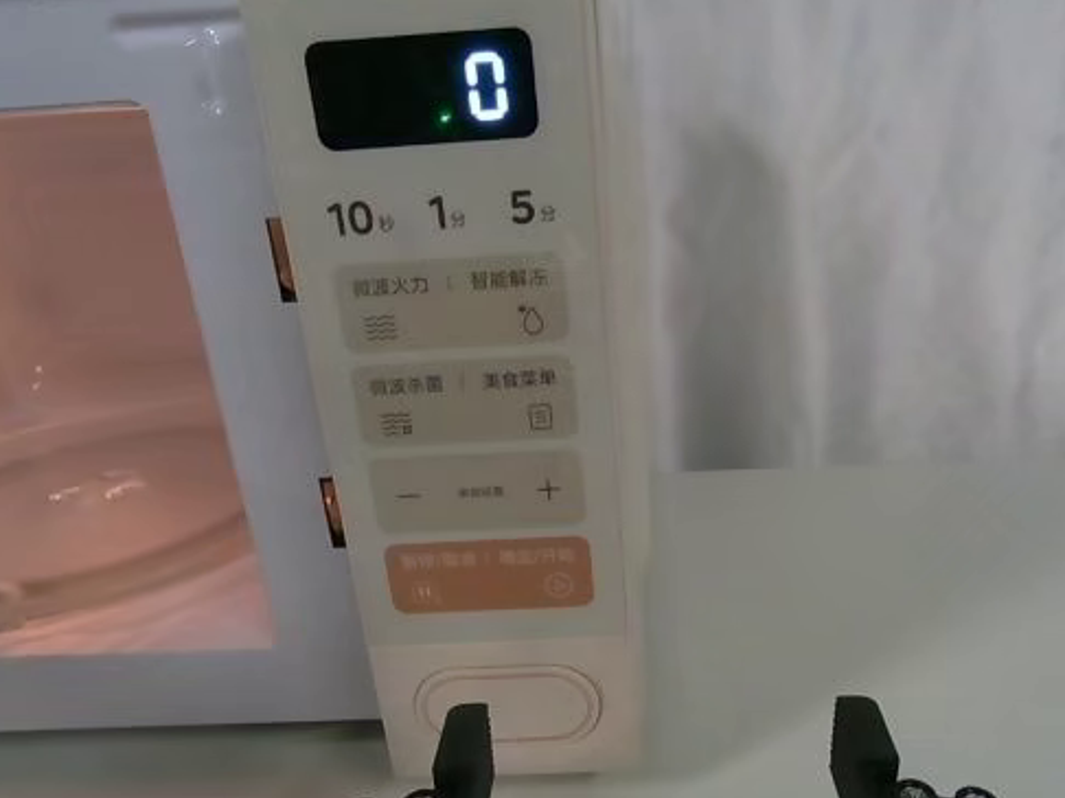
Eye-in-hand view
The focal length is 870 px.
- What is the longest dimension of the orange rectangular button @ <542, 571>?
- roughly 2.3 inches
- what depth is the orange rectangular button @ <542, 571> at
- roughly 9.8 inches
